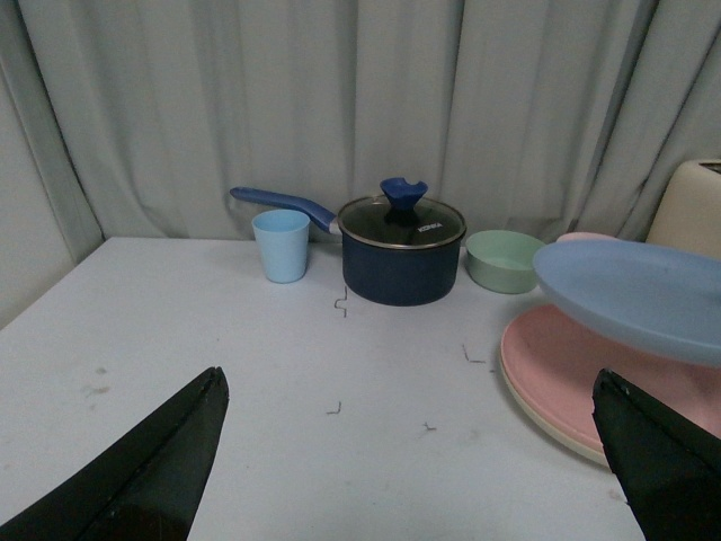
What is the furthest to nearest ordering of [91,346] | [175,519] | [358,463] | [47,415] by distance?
[91,346], [47,415], [358,463], [175,519]

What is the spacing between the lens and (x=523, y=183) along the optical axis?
0.65 metres

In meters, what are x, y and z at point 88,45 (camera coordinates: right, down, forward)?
(-0.334, -0.284, 0.547)

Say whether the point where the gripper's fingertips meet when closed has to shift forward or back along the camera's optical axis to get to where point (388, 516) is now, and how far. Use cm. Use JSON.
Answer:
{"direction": "forward", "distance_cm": 23.8}

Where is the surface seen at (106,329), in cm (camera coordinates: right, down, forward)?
(-30.3, 6.3, 53.3)

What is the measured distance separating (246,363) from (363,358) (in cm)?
12.6

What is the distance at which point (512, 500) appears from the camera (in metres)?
0.35

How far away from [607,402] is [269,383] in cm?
39.6

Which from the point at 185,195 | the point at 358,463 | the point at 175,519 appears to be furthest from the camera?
the point at 185,195

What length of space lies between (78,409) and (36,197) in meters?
0.32

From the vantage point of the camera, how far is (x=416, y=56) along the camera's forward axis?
0.55 meters

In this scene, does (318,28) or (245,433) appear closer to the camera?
(245,433)

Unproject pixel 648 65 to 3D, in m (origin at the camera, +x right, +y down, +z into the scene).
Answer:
(0.357, -0.262, 0.552)

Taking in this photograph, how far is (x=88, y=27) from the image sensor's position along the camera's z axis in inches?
21.20

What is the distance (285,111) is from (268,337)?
0.974 ft

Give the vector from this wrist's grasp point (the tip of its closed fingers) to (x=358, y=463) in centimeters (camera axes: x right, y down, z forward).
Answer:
(-1.0, 13.6, 27.6)

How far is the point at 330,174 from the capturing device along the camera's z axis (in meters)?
0.64

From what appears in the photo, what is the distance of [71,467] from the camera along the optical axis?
37.4 cm

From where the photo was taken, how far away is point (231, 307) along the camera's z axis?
0.57 meters

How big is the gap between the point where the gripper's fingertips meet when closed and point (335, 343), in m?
0.42

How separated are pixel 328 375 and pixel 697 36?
0.58 metres

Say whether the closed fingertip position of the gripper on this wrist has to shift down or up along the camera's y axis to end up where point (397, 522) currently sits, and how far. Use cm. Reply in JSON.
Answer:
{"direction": "down", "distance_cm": 16.4}

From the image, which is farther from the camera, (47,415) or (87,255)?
(87,255)

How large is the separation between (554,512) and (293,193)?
1.647ft

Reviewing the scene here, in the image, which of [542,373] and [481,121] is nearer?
[542,373]

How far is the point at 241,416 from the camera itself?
0.42 metres

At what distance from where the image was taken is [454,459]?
1.261 feet
